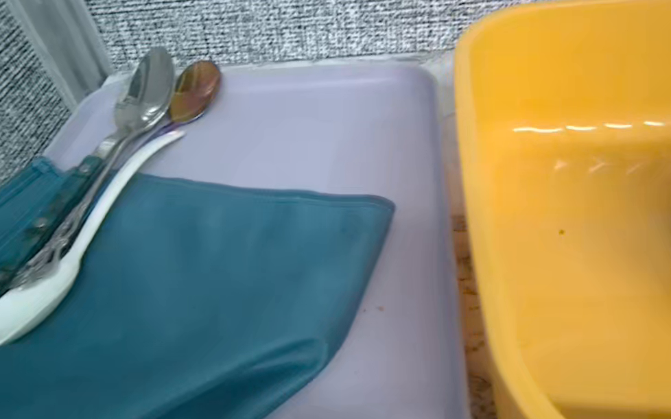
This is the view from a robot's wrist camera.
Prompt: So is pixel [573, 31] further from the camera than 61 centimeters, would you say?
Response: no

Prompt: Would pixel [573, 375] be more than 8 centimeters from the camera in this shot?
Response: yes

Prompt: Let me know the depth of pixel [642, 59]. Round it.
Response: About 27 centimeters from the camera.

